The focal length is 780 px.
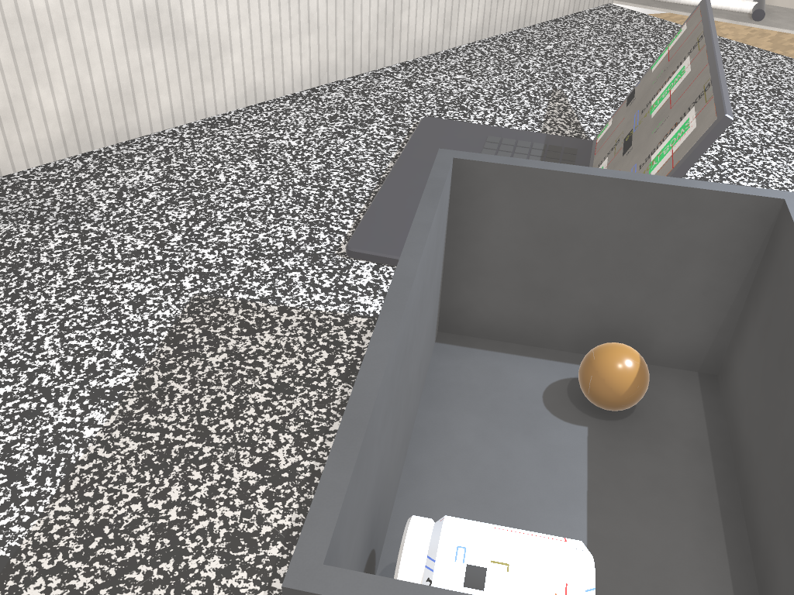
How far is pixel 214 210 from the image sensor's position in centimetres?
83.5

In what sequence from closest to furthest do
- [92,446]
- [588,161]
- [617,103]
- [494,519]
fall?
[494,519] < [92,446] < [588,161] < [617,103]

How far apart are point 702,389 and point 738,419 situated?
60mm

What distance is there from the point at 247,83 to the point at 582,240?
0.605 m

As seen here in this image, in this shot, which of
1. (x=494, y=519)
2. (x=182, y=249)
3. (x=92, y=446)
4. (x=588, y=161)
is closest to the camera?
(x=494, y=519)

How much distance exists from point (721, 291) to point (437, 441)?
0.812 feet

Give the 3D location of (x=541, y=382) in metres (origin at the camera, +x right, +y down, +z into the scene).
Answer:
(0.117, 0.069, 0.633)

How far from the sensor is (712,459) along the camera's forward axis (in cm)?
57.3

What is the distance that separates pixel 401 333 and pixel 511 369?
0.773ft

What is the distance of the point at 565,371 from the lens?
645 millimetres

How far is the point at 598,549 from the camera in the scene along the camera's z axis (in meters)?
0.507

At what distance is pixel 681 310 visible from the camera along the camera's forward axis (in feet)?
2.029

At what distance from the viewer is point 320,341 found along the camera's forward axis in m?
0.669

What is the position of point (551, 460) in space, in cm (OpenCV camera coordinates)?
(11.2, 11.8, 56.7)

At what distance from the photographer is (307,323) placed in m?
0.687

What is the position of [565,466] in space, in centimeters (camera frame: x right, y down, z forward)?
(12.1, 12.1, 56.3)

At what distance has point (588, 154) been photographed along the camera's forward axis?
94.9cm

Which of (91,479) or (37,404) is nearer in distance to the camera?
(91,479)

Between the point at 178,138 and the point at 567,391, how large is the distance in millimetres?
599

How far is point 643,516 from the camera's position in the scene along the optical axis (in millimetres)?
530

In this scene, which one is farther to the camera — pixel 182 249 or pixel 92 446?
pixel 182 249

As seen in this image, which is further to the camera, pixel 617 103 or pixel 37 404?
pixel 617 103

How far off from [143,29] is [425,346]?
0.569 m
